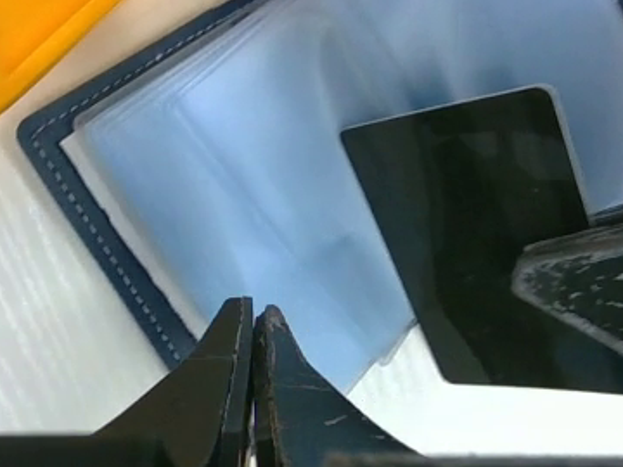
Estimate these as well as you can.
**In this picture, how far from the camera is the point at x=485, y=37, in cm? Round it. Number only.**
18

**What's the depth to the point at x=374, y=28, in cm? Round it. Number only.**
18

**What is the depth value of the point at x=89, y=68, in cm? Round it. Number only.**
16

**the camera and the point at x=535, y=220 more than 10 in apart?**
no

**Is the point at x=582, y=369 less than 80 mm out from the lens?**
no

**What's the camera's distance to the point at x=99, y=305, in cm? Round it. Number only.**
16

